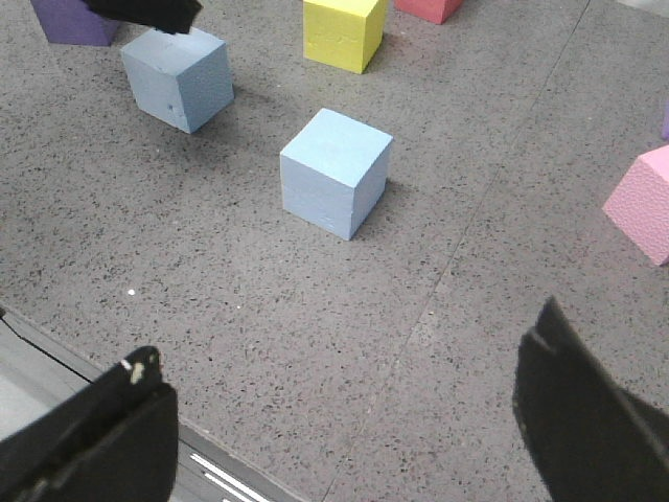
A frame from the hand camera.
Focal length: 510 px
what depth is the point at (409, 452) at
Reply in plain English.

About 29.6 centimeters.

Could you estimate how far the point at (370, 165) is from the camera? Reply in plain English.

It's 34.7 centimeters away.

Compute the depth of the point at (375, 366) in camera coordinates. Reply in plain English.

Depth: 32.6 centimeters.

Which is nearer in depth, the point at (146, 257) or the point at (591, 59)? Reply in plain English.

The point at (146, 257) is closer to the camera.

